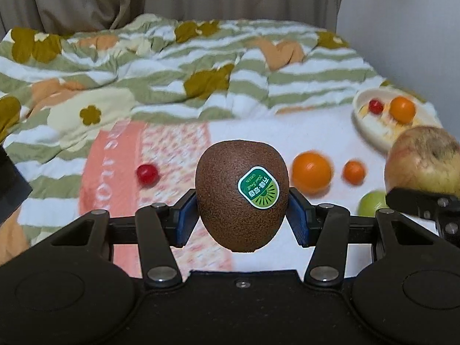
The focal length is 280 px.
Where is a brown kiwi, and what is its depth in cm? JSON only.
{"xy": [240, 222], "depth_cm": 12.7}
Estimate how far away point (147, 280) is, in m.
0.06
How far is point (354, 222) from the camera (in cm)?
10.0
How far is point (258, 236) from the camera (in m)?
0.13
